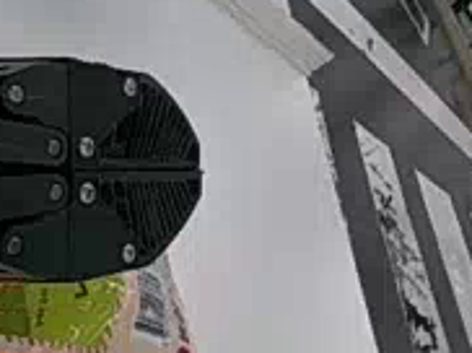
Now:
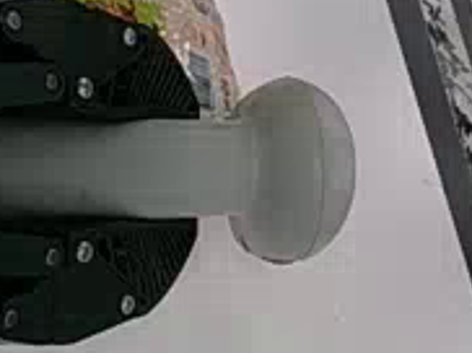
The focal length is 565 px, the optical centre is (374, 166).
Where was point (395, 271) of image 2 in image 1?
out of view
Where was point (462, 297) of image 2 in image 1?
out of view
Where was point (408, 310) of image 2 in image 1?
out of view
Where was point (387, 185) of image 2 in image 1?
out of view
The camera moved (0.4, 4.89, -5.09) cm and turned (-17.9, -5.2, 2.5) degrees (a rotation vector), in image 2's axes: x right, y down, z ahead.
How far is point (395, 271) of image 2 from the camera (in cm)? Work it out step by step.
In image 1: out of view, so can't triangulate
Estimated depth ≈ 49.6 cm
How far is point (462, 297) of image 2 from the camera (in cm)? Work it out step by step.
In image 1: out of view, so can't triangulate
Estimated depth ≈ 57.7 cm
